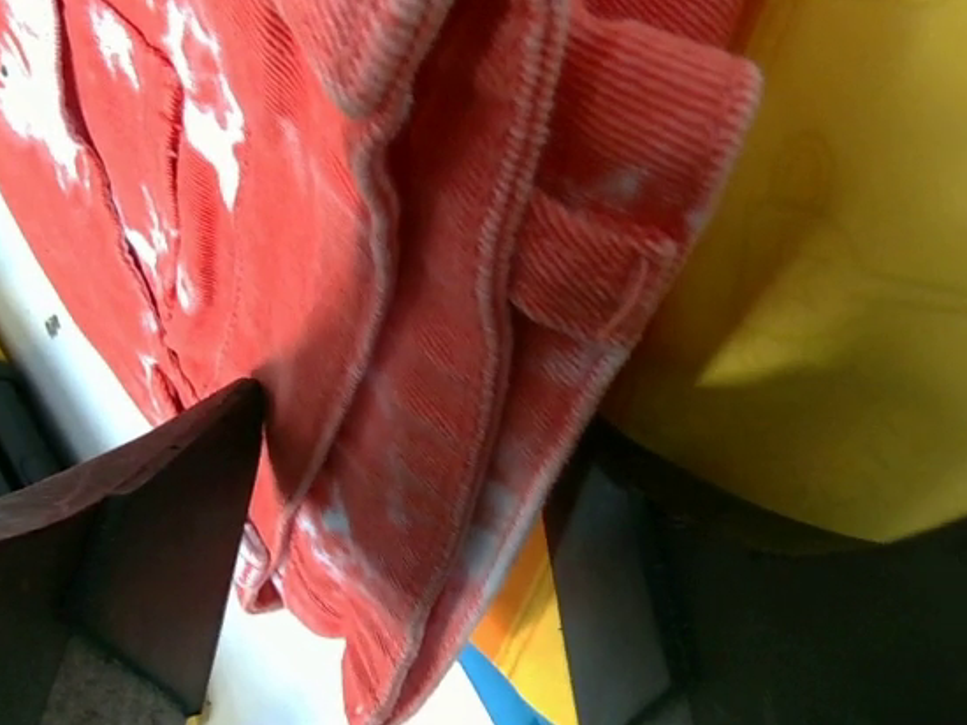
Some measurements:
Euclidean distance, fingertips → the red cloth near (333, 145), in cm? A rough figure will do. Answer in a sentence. From the fingertips, the distance to the red cloth near (333, 145) comes to 8 centimetres.
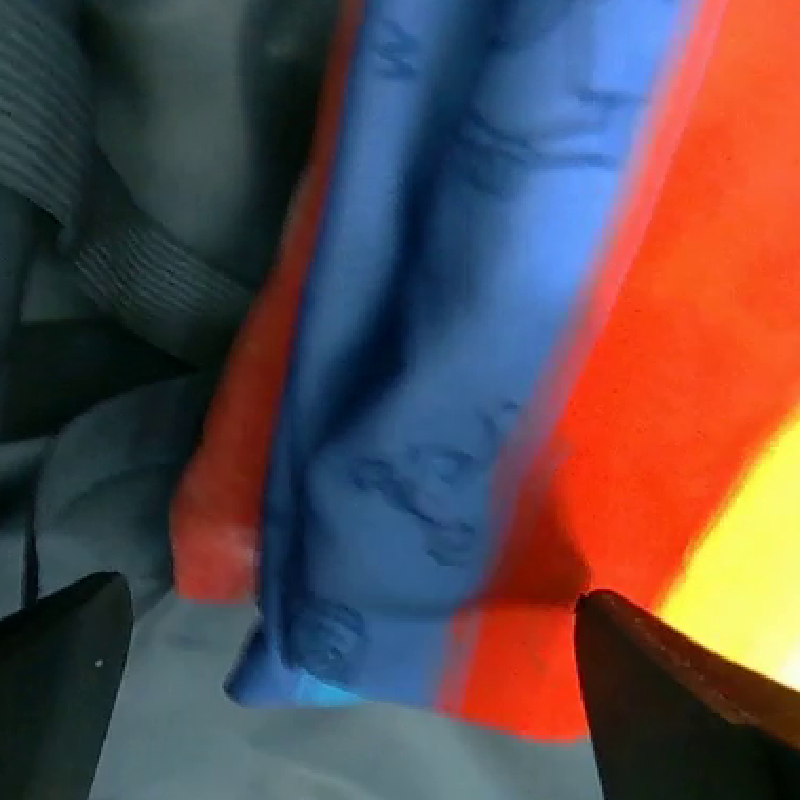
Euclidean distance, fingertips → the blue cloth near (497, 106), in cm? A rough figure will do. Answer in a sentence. From the fingertips, the distance to the blue cloth near (497, 106) comes to 8 centimetres.
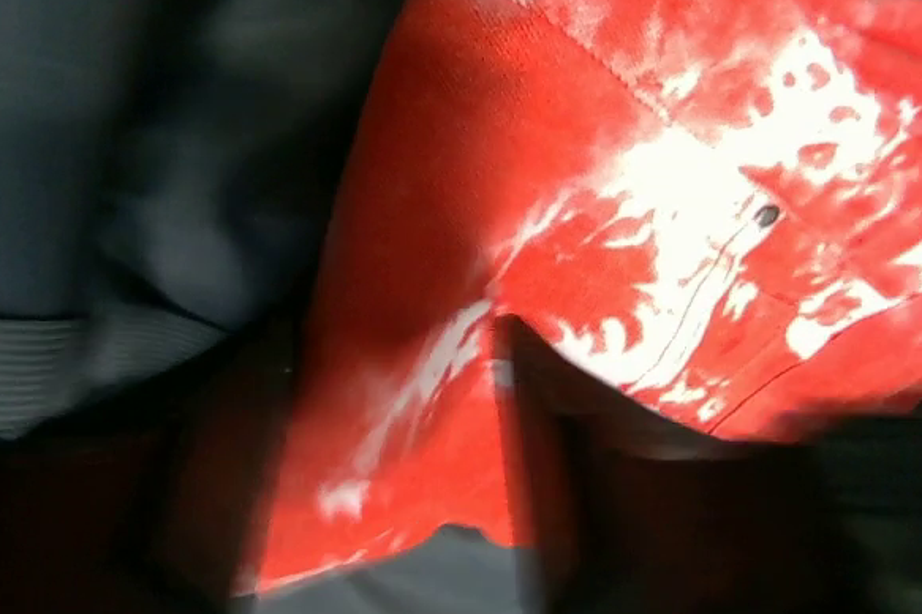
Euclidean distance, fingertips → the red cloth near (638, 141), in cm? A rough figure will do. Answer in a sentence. From the fingertips, the distance to the red cloth near (638, 141) comes to 8 centimetres.
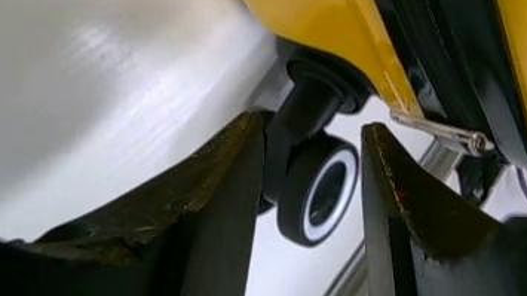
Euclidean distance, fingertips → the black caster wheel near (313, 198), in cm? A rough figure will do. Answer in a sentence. From the fingertips, the distance to the black caster wheel near (313, 198) comes to 13 centimetres.
